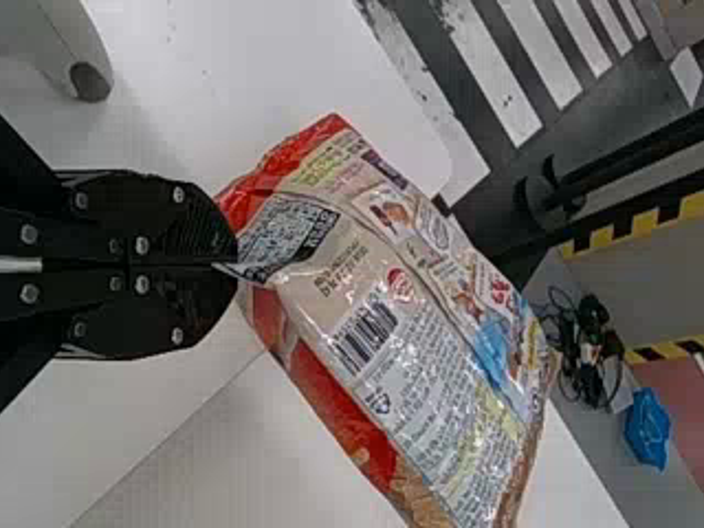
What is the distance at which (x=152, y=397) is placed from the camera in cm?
27.3

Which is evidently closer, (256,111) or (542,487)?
(256,111)

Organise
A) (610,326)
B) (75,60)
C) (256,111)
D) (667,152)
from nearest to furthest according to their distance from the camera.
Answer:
(75,60) < (256,111) < (667,152) < (610,326)

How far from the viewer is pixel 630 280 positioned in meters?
2.03

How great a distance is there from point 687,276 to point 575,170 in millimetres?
937

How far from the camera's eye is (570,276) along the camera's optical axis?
2174 millimetres

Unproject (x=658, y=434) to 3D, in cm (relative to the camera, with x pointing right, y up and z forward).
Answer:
(138.8, -77.2, 205.2)

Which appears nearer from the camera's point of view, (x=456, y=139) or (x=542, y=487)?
(x=542, y=487)

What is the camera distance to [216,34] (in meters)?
0.37

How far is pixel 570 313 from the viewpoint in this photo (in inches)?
80.57

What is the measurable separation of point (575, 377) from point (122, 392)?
196.1cm

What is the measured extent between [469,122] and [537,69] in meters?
1.01

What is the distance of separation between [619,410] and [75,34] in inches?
90.02

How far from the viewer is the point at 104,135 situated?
0.30 m

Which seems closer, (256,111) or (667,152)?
(256,111)

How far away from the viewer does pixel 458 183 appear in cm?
184.4

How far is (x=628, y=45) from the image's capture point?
4.21 meters

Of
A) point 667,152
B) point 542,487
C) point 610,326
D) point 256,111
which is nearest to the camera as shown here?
point 256,111

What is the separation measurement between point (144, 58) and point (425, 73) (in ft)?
5.89

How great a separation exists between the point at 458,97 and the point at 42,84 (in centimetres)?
197.0

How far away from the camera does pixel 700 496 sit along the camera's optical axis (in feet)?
7.64

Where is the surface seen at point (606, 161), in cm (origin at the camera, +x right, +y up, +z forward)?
(124.6, 50.3, 224.6)

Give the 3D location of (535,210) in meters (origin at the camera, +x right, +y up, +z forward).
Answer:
(0.832, 0.244, 2.101)
